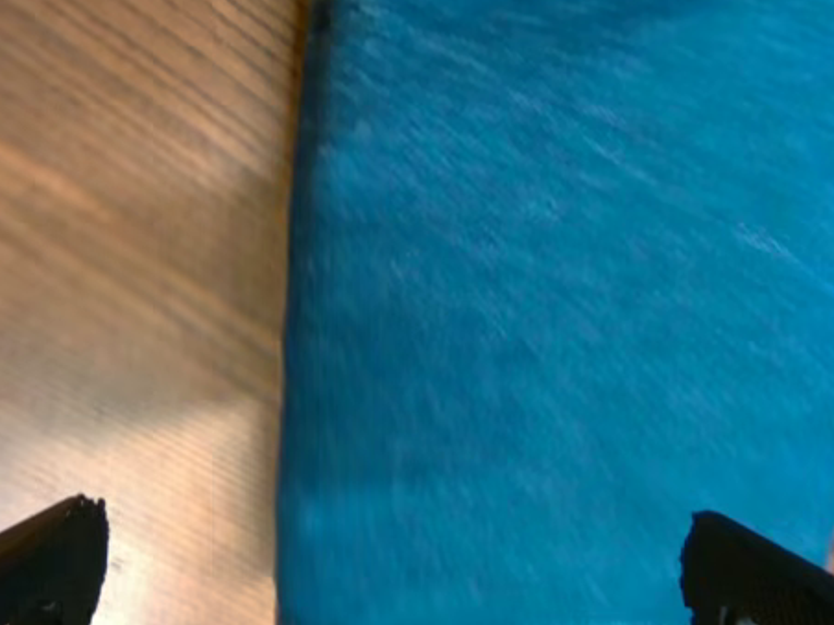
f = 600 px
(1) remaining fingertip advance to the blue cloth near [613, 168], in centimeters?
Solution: 9.2cm
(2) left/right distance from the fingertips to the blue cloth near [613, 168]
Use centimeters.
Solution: right: 6.1cm
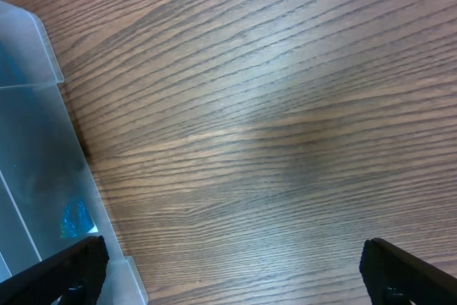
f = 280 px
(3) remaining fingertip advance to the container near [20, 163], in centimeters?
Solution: 13.3cm
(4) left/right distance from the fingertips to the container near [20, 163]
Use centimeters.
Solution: left: 18.2cm
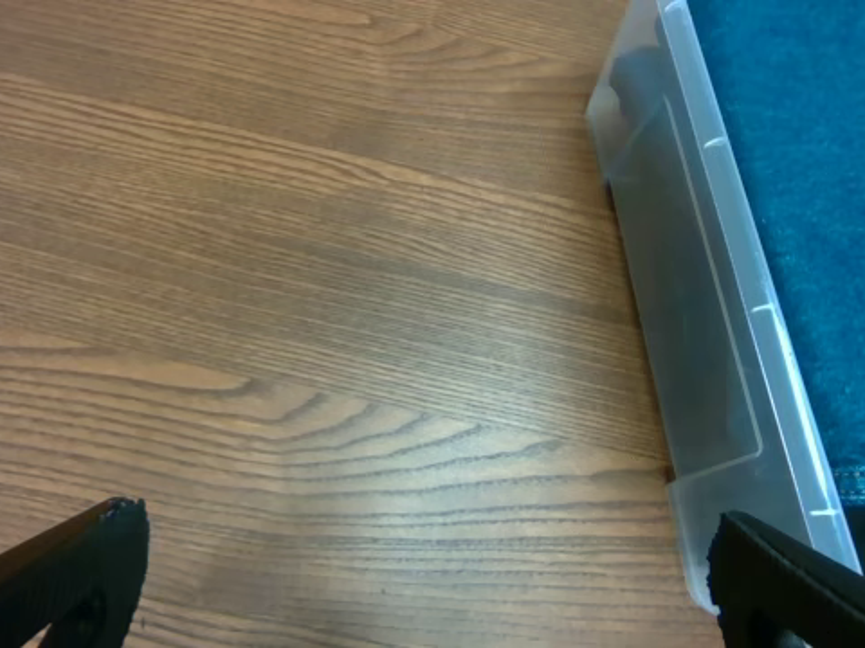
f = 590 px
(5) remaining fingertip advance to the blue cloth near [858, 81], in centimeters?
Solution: 25.2cm
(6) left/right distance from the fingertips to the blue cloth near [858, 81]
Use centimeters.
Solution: right: 22.3cm
